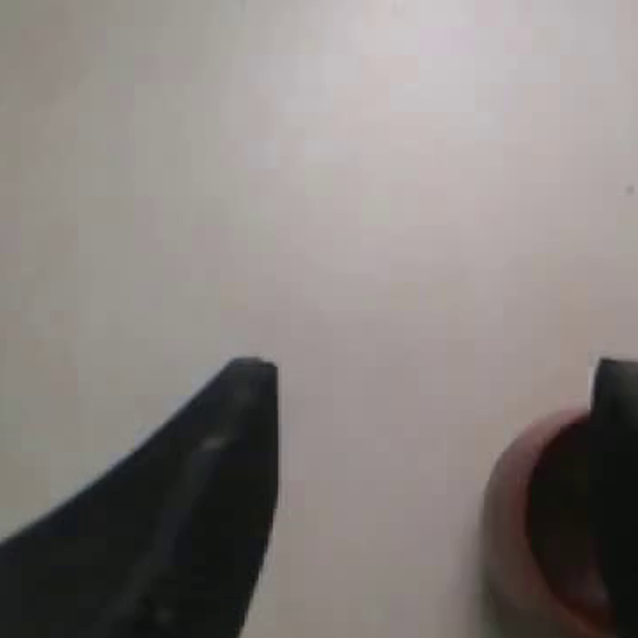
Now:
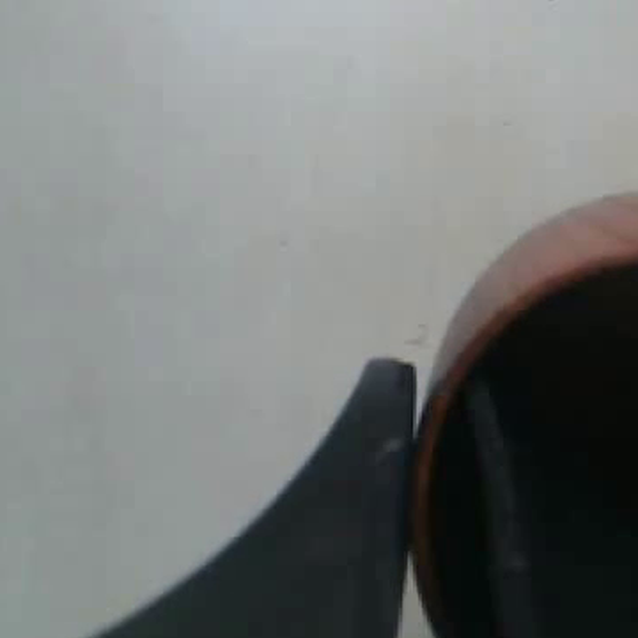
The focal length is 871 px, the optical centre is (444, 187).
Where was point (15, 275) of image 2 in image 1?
hidden
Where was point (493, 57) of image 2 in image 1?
[592, 250]
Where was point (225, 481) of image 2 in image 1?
out of view
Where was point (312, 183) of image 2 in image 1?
[451, 385]
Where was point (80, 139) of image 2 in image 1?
hidden
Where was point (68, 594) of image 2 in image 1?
out of view
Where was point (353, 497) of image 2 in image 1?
on the gripper
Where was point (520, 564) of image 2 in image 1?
on the gripper
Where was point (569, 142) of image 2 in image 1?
out of view
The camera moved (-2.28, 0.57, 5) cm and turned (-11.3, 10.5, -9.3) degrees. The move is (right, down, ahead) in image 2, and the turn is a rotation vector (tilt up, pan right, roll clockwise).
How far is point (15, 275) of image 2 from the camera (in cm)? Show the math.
Same point in image 1: hidden, so can't triangulate
Depth by eye ≈ 26.6 cm
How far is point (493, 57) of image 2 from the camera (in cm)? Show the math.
Same point in image 1: (592, 250)
Lens distortion: small
Corrected for the turn = (592, 250) rotated by (11.3, -10.5, 9.3) degrees = (433, 88)
Disparity in x = 433 - 493 = -60 px
Pixels from centre = 433 - 444 = -11 px
Depth = (focal length · move right - pixels from centre · move ahead) / disparity = (871 · (-2.28) - (-11) · 5) / (-60) = (-1985.88 - (-55)) / (-60) = -1930.88 / (-60) = 32.2 cm
